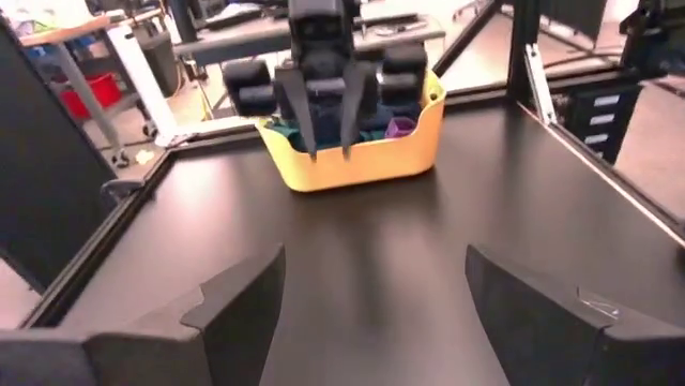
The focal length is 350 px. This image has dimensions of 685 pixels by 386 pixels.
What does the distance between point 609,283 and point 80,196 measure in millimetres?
2006

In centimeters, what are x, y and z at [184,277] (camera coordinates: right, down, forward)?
(-20.6, 10.3, 44.2)

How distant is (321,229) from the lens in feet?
1.556

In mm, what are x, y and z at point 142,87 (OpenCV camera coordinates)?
(-1679, -903, 2849)

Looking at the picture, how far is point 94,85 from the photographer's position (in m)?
2.748

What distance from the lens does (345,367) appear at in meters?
0.315

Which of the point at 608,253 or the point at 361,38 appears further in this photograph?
the point at 361,38

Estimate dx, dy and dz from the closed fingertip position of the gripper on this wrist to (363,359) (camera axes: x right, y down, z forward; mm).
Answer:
(6, 131, 208)

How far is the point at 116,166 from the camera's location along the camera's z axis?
290.4 cm

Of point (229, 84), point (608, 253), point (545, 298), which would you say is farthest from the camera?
point (608, 253)

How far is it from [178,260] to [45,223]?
4.923ft

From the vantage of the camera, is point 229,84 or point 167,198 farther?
point 167,198

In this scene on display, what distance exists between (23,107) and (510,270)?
1.971 m

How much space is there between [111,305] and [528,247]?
0.504 m

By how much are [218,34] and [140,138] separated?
2702 millimetres

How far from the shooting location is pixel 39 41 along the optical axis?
6.651 feet

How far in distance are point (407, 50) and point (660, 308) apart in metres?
0.324

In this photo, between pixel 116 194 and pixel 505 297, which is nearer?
pixel 505 297

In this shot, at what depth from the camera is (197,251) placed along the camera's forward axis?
0.479 metres

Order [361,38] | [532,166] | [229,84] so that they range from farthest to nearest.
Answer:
[361,38], [532,166], [229,84]

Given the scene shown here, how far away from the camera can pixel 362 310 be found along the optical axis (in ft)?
1.184

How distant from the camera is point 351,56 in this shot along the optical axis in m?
0.313

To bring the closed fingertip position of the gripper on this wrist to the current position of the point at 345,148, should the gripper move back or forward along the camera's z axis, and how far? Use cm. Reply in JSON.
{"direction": "forward", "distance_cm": 18.8}

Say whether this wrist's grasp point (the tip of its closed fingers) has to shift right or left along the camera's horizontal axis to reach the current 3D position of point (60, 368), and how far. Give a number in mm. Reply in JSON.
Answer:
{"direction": "left", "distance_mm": 40}

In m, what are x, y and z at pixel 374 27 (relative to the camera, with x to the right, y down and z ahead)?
(0.099, -0.584, 1.193)

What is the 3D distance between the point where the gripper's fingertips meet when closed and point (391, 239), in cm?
33.4

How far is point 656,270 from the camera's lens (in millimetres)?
341
